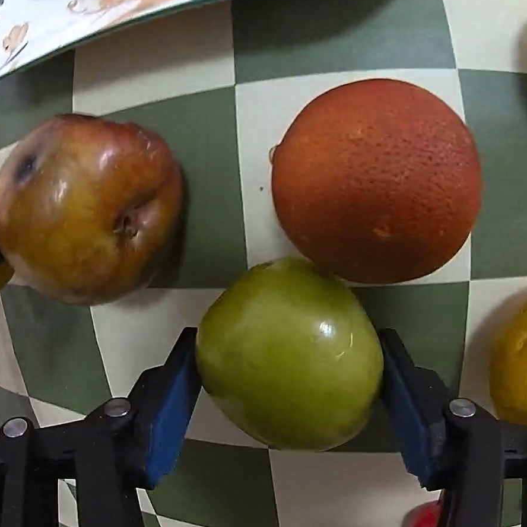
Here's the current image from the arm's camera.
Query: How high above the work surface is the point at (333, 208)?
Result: Relative to the work surface, the height of the point at (333, 208) is 4.7 cm.
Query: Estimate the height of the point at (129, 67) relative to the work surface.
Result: Relative to the work surface, the height of the point at (129, 67) is 0.0 cm.
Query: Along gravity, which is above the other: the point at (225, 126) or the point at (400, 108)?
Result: Of the point at (225, 126) and the point at (400, 108), the point at (400, 108) is higher.
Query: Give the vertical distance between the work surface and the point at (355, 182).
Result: Relative to the work surface, the height of the point at (355, 182) is 4.8 cm.
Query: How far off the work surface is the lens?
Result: The lens's height over the work surface is 12.5 cm.
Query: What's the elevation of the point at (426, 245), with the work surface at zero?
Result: Relative to the work surface, the height of the point at (426, 245) is 4.5 cm.
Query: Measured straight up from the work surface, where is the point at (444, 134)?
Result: Measured up from the work surface, the point at (444, 134) is at 4.4 cm.
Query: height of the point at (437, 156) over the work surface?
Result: Measured up from the work surface, the point at (437, 156) is at 4.5 cm.
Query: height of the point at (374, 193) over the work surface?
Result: Measured up from the work surface, the point at (374, 193) is at 4.8 cm.
